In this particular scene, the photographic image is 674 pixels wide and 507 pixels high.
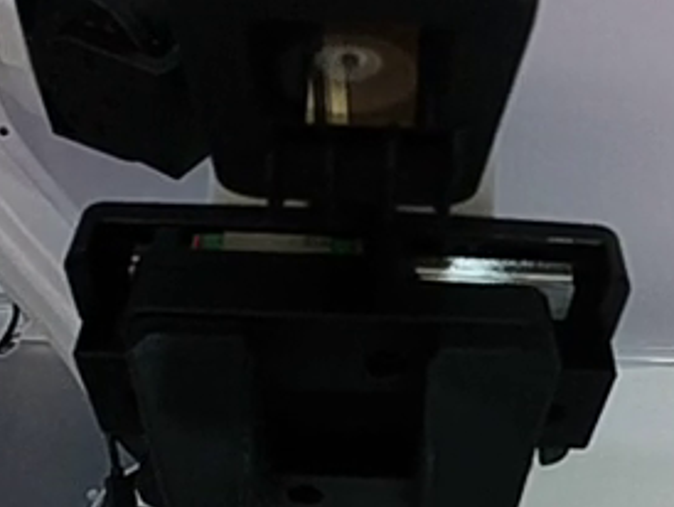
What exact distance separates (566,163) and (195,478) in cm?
46.9

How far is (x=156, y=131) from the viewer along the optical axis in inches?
9.19

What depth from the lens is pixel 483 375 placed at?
0.417 ft

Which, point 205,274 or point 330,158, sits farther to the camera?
point 205,274

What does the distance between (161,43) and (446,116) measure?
148 millimetres

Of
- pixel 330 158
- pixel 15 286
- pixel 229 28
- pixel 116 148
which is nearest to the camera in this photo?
pixel 229 28

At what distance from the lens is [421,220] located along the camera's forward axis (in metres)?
0.149

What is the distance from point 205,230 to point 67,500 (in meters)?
0.464

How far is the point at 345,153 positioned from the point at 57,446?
53.9 centimetres

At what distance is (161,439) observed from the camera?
12.3cm

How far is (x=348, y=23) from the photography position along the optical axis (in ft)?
0.271

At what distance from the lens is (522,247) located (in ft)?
0.483

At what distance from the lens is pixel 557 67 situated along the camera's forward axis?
50.5 centimetres

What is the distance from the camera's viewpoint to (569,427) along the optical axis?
16.4 cm

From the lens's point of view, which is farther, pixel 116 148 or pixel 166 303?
pixel 116 148

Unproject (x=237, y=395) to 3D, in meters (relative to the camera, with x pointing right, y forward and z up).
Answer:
(-0.015, 0.126, -0.021)

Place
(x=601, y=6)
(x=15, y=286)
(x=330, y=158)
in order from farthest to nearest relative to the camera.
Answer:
(x=601, y=6)
(x=15, y=286)
(x=330, y=158)

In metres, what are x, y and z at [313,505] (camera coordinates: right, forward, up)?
(-0.006, 0.170, -0.052)

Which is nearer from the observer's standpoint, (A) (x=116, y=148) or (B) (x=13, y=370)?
(A) (x=116, y=148)

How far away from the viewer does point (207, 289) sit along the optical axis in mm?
138

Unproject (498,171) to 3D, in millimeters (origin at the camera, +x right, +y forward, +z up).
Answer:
(108, 560, 56)

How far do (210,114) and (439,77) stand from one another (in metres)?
0.029
